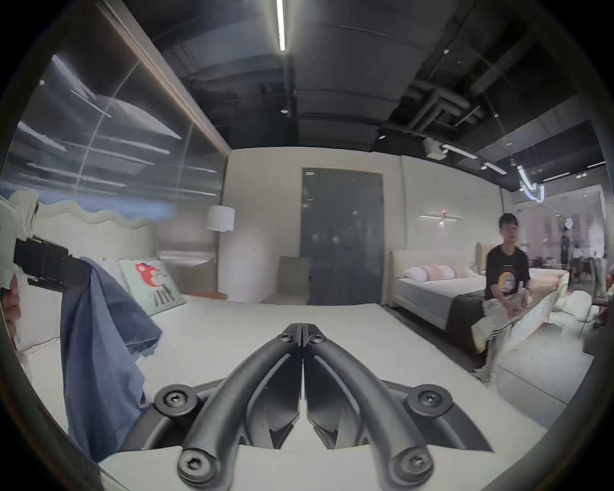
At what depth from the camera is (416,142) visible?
3.00 meters

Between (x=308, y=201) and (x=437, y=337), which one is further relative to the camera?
(x=308, y=201)

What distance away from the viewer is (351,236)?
2920 mm

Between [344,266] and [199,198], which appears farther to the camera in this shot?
[344,266]

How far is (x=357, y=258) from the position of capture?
291.6cm

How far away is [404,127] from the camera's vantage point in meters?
2.12

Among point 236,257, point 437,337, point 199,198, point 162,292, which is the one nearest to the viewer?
point 162,292

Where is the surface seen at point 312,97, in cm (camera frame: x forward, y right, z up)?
(175.0, 6.6, 184.6)

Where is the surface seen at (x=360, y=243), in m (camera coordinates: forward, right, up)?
(2.920, 0.885, 0.047)

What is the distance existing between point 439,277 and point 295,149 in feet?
10.51

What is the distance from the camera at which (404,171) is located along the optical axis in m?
2.93

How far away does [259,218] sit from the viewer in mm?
2894

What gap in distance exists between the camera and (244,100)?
103.00 inches

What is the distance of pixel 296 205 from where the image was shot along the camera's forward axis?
291.6 cm

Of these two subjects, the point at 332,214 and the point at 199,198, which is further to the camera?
the point at 332,214

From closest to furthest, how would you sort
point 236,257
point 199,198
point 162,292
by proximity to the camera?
1. point 162,292
2. point 199,198
3. point 236,257

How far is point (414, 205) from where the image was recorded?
2.92 metres

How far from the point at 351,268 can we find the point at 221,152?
298.3 centimetres

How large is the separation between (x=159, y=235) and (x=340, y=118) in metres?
2.69

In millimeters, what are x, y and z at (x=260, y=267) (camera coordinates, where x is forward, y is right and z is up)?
(2861, -745, -331)

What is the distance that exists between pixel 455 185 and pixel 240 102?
475.1 centimetres

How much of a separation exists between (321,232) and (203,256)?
6.058 feet

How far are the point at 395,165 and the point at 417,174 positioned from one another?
0.50 metres
